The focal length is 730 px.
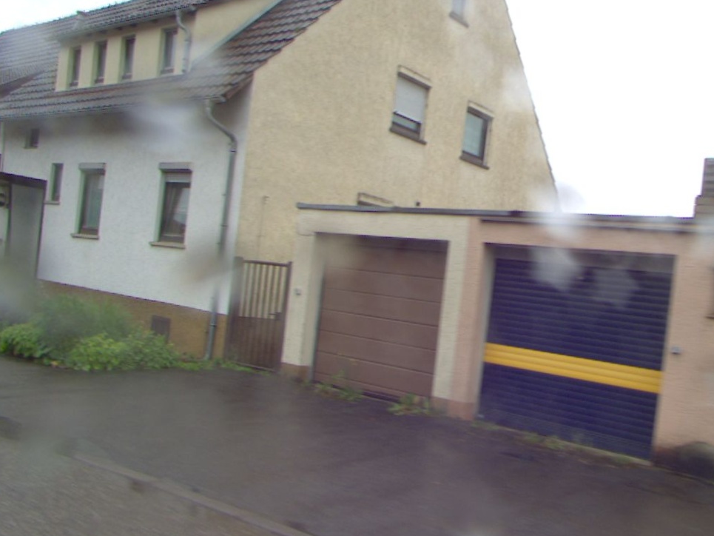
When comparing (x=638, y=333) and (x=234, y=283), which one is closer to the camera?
(x=638, y=333)

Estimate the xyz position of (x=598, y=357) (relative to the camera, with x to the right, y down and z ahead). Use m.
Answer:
(2.75, 0.97, 8.00)

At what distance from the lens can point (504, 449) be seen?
25.2ft

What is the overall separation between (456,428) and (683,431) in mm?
2667

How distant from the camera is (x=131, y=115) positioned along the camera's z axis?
49.2 ft

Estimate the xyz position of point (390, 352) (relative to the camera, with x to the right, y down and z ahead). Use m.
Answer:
(0.47, 1.12, 10.20)

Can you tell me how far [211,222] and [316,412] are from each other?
198 inches

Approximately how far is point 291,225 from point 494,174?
608 cm

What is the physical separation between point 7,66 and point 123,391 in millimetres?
22090

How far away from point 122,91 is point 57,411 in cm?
838

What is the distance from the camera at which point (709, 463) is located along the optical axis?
265 inches

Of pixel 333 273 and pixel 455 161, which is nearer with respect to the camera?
pixel 333 273

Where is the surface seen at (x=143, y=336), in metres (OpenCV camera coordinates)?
(-3.20, 1.04, 11.95)

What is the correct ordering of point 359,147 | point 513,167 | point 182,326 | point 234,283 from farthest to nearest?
point 513,167, point 359,147, point 182,326, point 234,283

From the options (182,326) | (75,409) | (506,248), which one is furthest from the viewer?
(182,326)

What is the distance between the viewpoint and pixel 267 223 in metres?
12.7

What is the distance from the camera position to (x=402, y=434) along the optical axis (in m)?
7.92

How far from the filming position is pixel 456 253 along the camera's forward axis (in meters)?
9.22

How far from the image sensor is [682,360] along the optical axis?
7.04 metres

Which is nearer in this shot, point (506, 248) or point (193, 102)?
point (506, 248)

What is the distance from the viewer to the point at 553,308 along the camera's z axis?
27.8 ft

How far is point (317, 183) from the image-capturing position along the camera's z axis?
527 inches

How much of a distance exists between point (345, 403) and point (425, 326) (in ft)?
4.66
